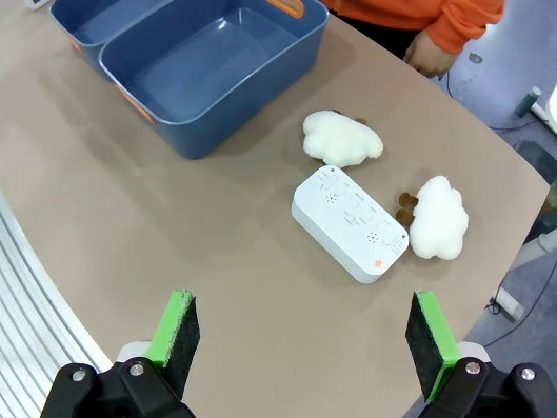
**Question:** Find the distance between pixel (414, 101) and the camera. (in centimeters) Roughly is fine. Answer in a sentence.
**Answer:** From where the picture was taken, pixel (414, 101) is about 53 centimetres away.

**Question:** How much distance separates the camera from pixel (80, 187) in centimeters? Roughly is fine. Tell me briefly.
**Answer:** The scene depth at pixel (80, 187) is 48 centimetres.

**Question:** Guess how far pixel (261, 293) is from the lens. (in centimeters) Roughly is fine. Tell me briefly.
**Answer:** The range from the camera to pixel (261, 293) is 43 centimetres.

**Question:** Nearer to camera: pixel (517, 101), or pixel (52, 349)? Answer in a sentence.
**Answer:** The nearer to the camera, of pixel (517, 101) and pixel (52, 349), is pixel (52, 349).

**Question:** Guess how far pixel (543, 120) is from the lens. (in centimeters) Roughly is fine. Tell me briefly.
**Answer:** The camera sees pixel (543, 120) at a depth of 154 centimetres.

